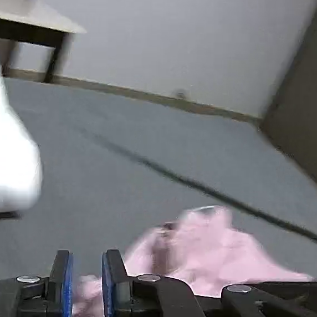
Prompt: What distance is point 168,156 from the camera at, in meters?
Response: 0.45 m

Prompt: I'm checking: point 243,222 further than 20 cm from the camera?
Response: yep

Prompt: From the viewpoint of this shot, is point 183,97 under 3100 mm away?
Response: yep

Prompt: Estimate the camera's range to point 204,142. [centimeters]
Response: 54 cm

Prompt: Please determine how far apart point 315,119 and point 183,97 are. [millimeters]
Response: 823 mm

